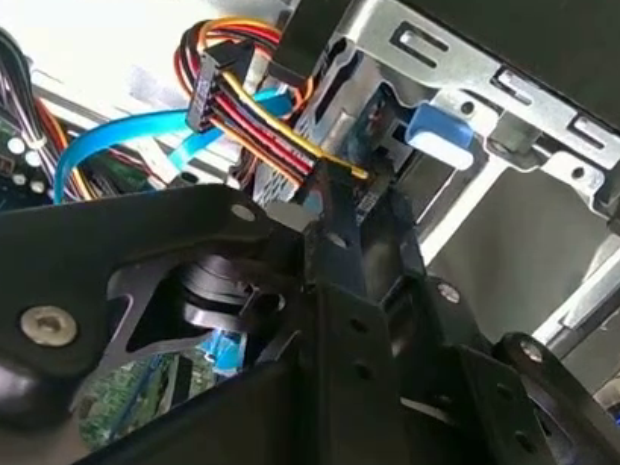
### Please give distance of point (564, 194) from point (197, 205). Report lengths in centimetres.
14.6 centimetres

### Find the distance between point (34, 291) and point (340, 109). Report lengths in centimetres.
10.4 centimetres

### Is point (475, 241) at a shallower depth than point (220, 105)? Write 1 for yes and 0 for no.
0

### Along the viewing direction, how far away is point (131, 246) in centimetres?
9.0 centimetres

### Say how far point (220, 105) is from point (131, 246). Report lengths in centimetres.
6.6 centimetres

